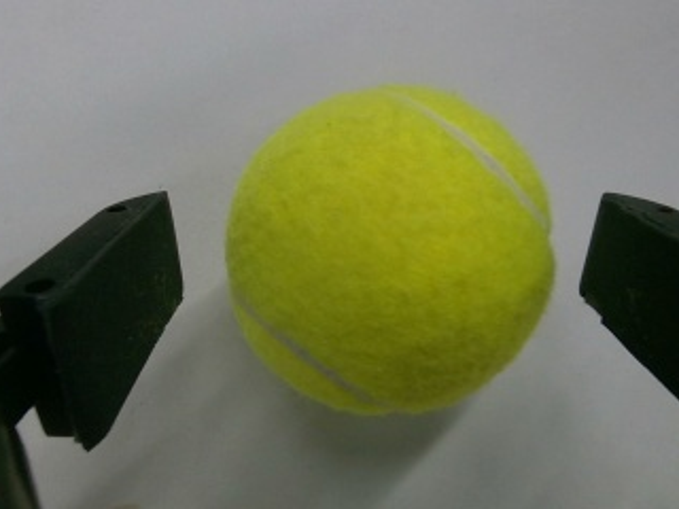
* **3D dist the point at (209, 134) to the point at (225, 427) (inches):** 3.3
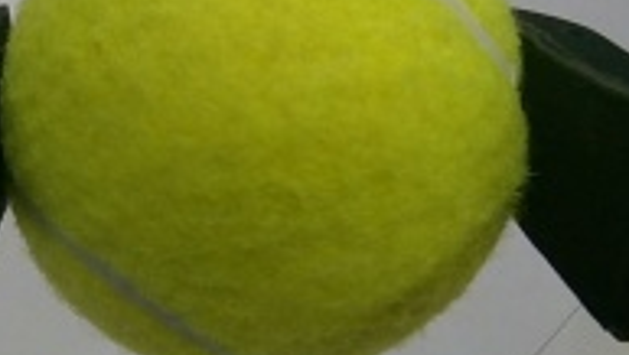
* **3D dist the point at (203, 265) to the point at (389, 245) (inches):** 0.8
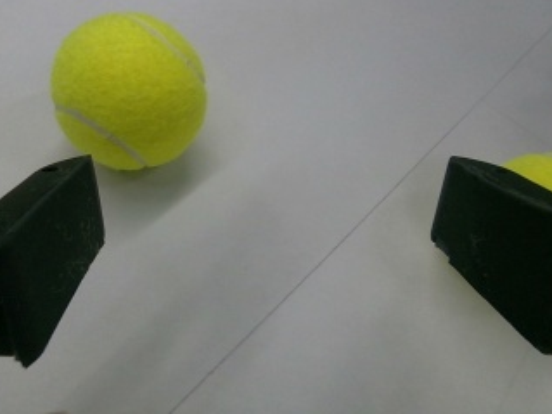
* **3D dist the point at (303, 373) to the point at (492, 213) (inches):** 3.9
